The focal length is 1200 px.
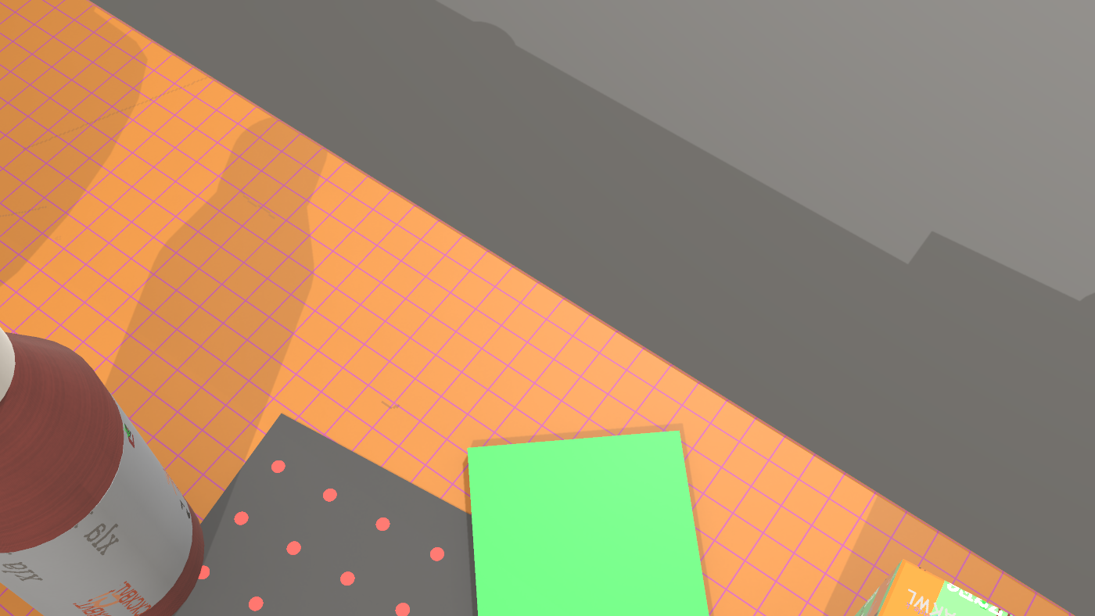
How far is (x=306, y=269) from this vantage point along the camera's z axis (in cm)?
41.9

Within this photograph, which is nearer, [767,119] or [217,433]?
[217,433]

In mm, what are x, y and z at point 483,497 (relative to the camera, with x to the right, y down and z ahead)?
(-20, 59, 372)

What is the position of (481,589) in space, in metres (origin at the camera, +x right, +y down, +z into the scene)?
(-0.020, 0.084, 0.358)

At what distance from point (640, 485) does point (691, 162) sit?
44.0 centimetres

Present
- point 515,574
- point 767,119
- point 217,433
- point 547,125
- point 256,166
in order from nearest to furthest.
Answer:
1. point 515,574
2. point 217,433
3. point 256,166
4. point 767,119
5. point 547,125

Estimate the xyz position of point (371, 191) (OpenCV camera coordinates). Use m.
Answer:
(-0.064, -0.043, 0.435)

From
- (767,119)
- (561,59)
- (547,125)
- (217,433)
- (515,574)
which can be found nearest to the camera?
(515,574)

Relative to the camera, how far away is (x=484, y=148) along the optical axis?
0.94 meters

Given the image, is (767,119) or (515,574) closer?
(515,574)

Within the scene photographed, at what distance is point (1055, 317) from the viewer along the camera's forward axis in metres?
0.68

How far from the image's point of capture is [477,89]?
2.885 feet

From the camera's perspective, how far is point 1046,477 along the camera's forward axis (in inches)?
31.43

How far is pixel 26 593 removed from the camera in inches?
12.29

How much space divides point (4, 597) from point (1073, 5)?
0.48 m

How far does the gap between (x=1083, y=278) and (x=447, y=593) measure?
0.44m

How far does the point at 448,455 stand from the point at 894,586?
151 mm

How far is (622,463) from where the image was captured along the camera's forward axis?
37.8 cm

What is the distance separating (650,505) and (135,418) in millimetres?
169

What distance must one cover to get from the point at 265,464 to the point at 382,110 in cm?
65.4

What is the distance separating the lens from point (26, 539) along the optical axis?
0.28 metres

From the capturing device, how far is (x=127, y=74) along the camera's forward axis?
46.2cm

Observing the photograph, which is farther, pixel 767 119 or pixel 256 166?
pixel 767 119
